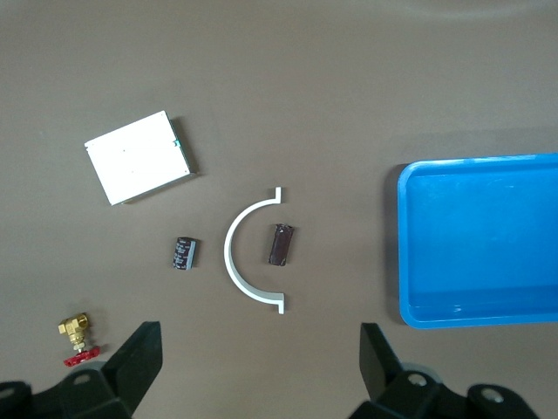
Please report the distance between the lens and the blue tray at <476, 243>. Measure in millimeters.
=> Approximately 544 millimeters.
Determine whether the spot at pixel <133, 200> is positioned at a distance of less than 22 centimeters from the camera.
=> No.
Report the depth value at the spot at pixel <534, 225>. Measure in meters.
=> Estimated at 0.540 meters.
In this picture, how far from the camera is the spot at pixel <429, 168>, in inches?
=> Around 19.9 inches.
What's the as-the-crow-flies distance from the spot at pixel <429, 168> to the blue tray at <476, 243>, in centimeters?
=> It comes to 15.6 centimeters.
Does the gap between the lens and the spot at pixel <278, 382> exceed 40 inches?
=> No.
